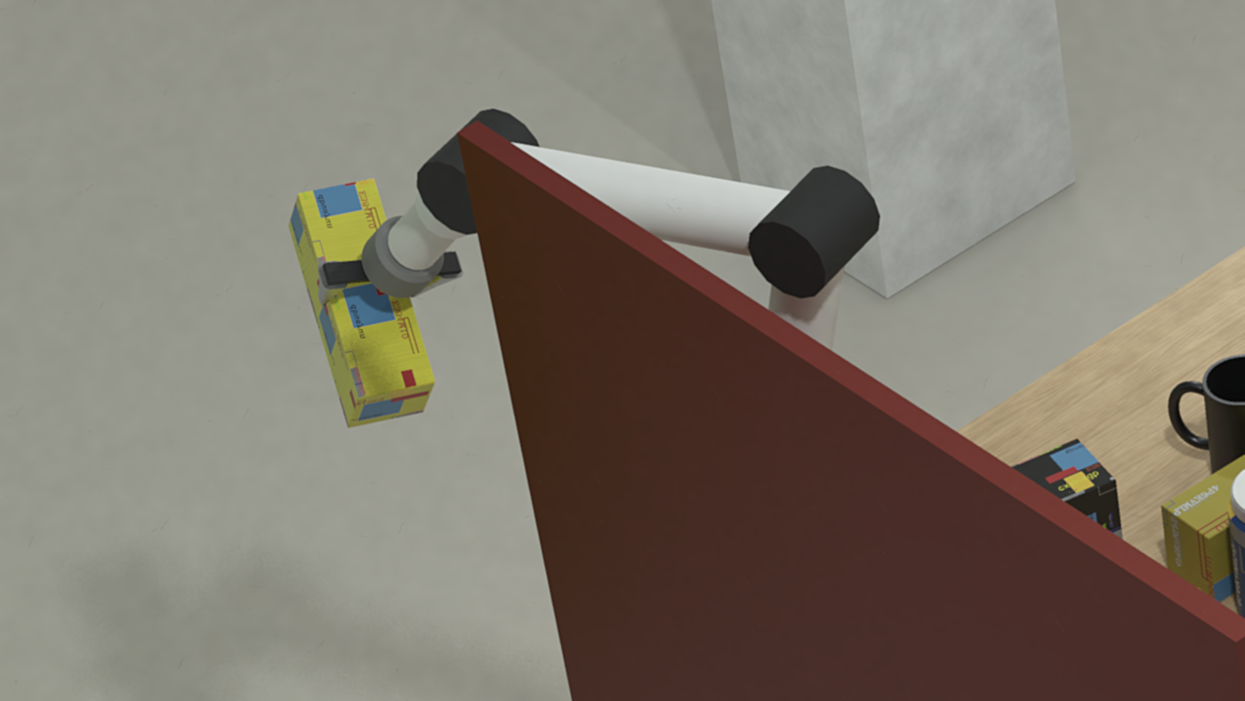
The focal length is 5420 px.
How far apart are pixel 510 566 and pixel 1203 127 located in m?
1.04

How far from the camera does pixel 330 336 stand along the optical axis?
15.338ft

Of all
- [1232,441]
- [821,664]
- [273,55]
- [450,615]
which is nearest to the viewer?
[821,664]

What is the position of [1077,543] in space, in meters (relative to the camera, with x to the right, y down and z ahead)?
(0.309, 0.132, 3.684)

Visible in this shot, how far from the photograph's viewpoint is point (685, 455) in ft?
13.49

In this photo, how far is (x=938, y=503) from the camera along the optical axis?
381.7 centimetres

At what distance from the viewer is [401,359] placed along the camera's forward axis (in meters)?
4.64

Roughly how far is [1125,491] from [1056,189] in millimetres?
1750

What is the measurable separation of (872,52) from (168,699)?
1.05m

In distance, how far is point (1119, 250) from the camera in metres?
6.20

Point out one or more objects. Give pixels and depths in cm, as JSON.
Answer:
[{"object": "box", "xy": [360, 312], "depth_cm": 465.0}]

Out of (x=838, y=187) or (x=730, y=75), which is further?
(x=730, y=75)

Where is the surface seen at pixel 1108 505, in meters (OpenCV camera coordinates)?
(0.391, 0.125, 4.358)

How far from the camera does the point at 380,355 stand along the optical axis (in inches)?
182.60

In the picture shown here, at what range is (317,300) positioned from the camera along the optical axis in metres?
4.70

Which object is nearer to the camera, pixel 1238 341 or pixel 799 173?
pixel 1238 341

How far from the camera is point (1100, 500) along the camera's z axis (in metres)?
4.35

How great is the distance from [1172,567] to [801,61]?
169.8 centimetres
